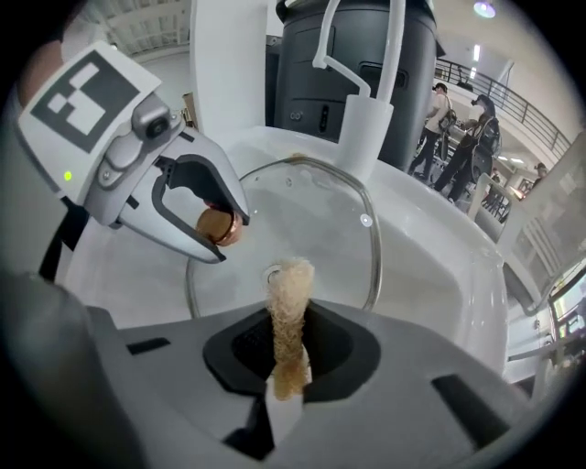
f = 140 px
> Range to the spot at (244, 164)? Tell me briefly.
Looks like 13.2 in.
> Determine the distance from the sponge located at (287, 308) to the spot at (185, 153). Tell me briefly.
Around 5.8 in, point to point.
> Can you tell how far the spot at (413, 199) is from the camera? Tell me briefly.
That's 6.5 in.
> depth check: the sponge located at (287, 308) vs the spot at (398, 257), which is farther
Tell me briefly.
I think the spot at (398, 257).
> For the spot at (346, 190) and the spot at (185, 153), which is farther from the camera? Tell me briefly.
Looks like the spot at (346, 190).
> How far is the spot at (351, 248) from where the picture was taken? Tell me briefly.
It's 7.1 in away.
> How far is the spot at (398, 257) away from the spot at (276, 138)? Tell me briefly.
It comes to 15.6 in.
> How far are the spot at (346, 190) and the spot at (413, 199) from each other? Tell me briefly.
That's roughly 4.2 in.
